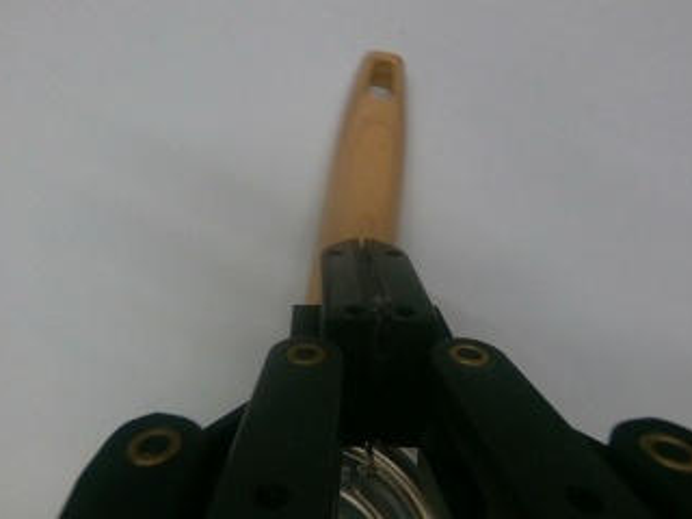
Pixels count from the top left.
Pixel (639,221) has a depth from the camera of 17.3 centimetres.
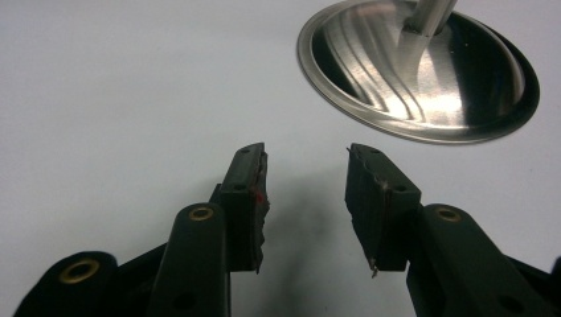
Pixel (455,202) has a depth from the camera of 12.5 centimetres.
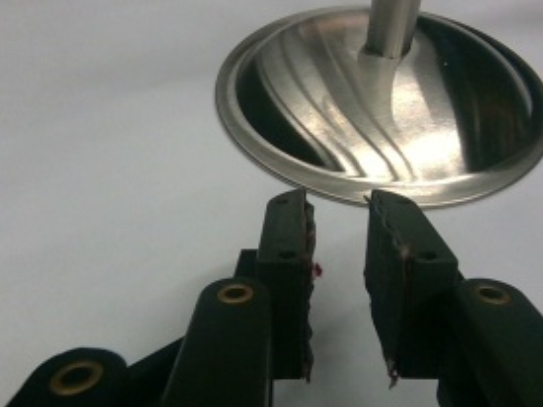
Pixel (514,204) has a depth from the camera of 14.6 centimetres.
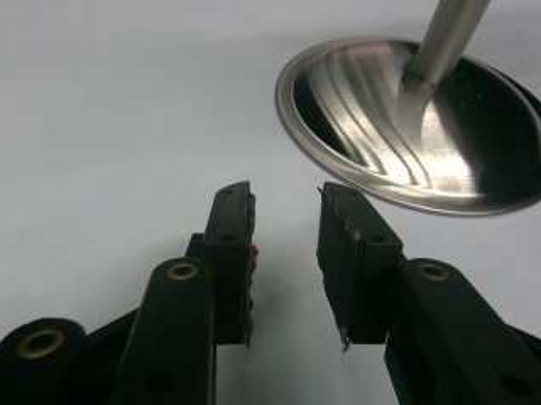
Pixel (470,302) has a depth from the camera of 6.2 centimetres.
